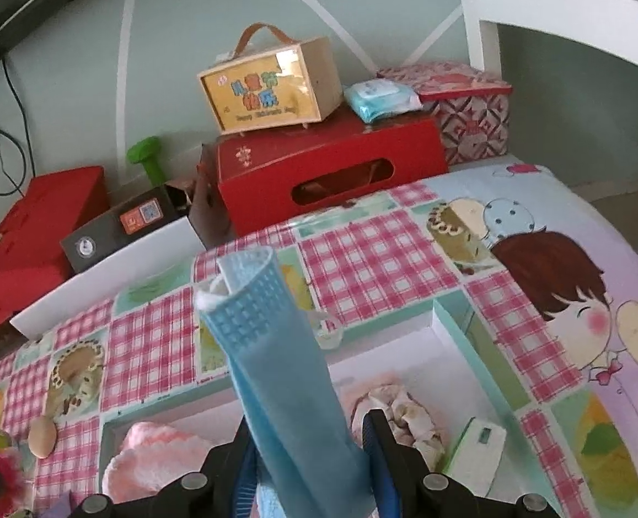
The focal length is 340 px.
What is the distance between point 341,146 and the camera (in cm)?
44.6

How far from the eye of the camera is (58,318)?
0.418 m

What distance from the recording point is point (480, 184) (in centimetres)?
36.1

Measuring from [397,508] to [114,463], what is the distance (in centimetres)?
16.9

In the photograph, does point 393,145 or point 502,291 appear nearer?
point 502,291

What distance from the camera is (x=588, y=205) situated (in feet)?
0.974

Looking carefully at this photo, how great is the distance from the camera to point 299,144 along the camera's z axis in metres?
0.465

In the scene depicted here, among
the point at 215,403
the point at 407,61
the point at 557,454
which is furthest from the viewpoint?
the point at 407,61

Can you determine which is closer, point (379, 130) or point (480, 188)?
point (480, 188)

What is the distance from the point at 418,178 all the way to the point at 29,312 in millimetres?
644

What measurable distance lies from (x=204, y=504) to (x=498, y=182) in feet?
1.352

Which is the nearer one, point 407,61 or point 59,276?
point 59,276

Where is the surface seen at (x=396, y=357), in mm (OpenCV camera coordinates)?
(56, 69, 231)

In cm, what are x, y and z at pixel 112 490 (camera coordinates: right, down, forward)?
(-12.1, 12.6, 13.4)

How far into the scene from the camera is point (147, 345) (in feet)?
0.999

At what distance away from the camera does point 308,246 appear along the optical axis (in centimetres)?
34.5

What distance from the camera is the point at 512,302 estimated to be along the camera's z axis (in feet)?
0.795

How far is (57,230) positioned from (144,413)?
0.384 meters

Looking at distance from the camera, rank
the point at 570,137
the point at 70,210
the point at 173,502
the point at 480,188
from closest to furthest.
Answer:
the point at 173,502, the point at 480,188, the point at 70,210, the point at 570,137

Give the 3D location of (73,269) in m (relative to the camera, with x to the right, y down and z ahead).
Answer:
(-0.368, -0.004, 0.415)

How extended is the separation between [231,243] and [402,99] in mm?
317

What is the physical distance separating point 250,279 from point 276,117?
0.490 metres

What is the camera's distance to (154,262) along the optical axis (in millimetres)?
417
